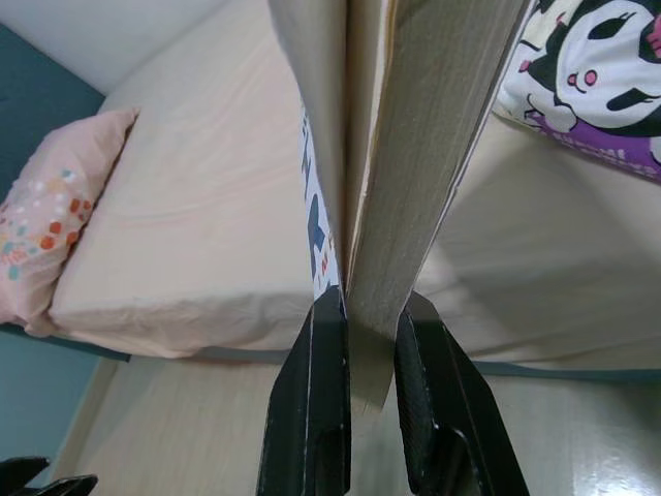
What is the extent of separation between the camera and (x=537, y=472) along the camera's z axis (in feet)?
2.069

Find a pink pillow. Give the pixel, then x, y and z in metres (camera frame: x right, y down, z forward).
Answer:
(41, 217), at (-0.726, -0.060, 1.038)

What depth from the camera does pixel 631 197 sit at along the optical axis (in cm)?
31.7

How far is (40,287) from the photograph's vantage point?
101.6cm

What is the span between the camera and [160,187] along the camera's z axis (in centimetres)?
89.4

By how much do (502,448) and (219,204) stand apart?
2.304ft

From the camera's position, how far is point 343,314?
0.085m

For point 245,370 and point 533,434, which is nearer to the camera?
point 533,434

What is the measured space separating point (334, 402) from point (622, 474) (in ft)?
2.338

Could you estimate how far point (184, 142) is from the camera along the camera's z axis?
93.2 centimetres

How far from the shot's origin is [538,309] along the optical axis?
14.57 inches

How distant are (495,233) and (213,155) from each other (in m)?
0.605

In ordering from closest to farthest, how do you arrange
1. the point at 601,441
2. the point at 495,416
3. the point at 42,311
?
the point at 495,416 < the point at 601,441 < the point at 42,311

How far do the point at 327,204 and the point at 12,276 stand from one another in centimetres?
117.9

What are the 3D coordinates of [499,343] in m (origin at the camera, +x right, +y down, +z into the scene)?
(0.172, 0.106, 0.434)

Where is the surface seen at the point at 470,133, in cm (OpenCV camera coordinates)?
(2.1, -1.7, 6.5)

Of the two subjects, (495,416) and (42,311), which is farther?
(42,311)

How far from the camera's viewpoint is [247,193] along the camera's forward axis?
68.5cm
